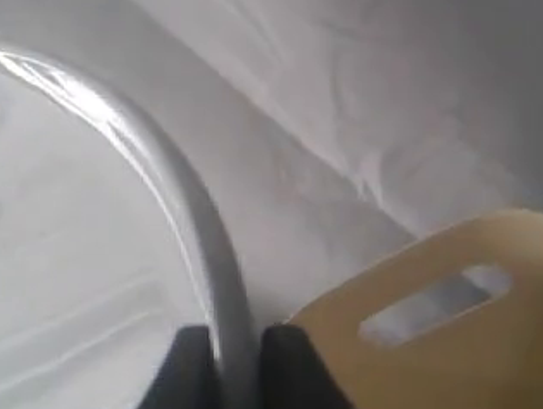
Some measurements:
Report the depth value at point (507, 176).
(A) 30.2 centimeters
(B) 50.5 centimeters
(B)

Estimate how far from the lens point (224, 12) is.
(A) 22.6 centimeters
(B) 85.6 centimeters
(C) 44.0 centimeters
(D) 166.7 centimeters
(C)

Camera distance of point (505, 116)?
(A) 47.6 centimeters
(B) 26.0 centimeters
(A)

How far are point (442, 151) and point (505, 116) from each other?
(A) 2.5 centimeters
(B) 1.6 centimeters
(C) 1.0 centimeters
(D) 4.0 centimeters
(D)

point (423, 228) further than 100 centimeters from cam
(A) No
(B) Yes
(A)

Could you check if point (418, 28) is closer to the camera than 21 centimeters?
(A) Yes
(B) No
(B)

